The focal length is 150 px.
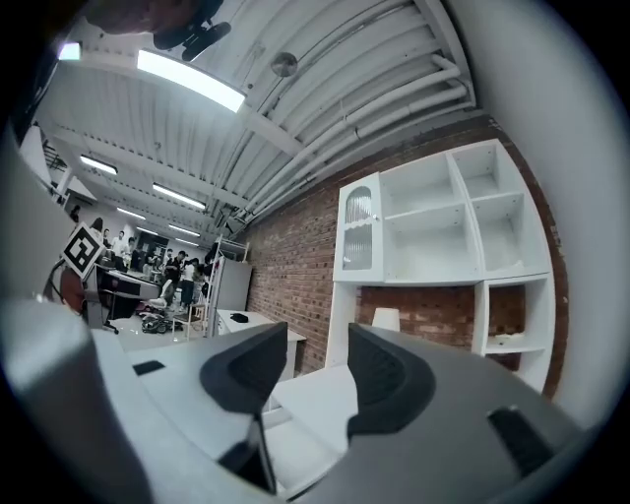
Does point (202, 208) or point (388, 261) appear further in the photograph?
point (202, 208)

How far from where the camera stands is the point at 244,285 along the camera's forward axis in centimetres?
242.2

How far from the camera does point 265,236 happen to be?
103.68 inches

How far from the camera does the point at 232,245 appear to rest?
113.52 inches

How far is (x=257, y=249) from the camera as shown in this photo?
2760 mm

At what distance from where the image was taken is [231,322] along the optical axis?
134.1 centimetres

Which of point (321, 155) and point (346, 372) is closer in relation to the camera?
point (346, 372)

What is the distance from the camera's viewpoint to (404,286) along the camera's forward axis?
840 mm

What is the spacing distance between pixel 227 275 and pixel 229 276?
0.123 ft

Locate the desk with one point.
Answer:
[315,395]

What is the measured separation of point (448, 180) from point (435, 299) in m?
0.716

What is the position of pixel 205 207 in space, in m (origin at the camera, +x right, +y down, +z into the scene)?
(-2.473, -0.906, 2.718)

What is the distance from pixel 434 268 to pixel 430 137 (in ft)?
3.696

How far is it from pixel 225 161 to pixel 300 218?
1.638 m

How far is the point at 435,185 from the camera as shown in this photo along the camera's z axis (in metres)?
0.764

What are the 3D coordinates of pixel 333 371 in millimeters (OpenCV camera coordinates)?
(77, 676, 682)

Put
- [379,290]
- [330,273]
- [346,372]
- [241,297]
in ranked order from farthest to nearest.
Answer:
[241,297] > [330,273] > [379,290] > [346,372]

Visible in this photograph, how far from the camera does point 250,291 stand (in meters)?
2.501
